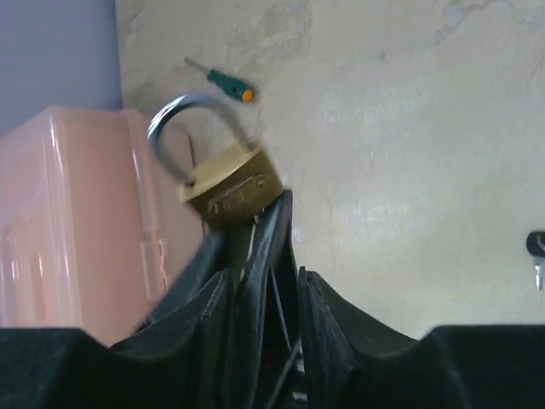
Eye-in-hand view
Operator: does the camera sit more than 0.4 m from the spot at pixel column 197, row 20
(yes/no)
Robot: yes
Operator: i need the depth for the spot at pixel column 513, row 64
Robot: approx. 0.347 m
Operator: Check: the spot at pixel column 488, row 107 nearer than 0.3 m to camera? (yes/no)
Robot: no
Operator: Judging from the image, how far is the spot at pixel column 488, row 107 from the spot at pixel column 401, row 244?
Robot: approx. 0.161 m
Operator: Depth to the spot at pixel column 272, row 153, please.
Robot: approx. 0.498 m
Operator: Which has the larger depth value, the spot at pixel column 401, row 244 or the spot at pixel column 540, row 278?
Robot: the spot at pixel column 401, row 244
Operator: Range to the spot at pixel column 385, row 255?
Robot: approx. 0.414 m
